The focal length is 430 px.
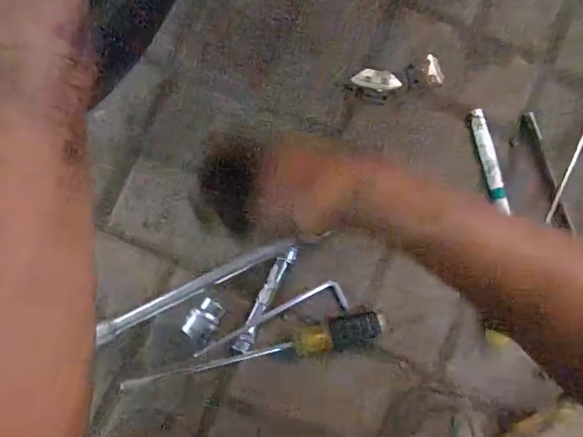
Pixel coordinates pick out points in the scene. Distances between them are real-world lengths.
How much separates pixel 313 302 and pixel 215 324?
0.111 meters

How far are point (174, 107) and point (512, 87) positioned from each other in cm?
42.9

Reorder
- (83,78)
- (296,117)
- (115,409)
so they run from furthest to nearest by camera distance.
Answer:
(296,117), (115,409), (83,78)

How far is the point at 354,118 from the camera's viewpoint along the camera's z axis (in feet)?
1.775

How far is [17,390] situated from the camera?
199mm

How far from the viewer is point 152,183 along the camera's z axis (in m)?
0.505

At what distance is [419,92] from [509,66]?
0.416 feet

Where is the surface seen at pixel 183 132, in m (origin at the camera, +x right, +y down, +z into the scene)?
(-0.130, -0.104, 0.520)

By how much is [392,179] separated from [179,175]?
25.8 centimetres

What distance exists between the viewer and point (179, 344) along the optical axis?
1.566ft

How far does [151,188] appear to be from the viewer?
503 mm

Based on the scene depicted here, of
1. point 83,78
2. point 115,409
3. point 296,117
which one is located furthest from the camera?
point 296,117

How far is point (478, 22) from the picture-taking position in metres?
0.563

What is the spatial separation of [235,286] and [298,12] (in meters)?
0.347

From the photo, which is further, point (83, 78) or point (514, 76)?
point (514, 76)

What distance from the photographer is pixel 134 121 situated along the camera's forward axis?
0.506 metres

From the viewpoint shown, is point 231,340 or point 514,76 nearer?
point 231,340

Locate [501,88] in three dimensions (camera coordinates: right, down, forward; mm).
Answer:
(270, -168, 558)

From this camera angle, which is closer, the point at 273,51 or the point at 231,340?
the point at 231,340

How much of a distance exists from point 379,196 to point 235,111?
0.670 ft

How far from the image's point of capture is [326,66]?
1.787ft

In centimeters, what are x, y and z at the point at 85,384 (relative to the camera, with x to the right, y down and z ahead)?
(-10.6, 8.6, 22.3)

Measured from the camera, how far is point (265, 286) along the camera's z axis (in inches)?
19.20
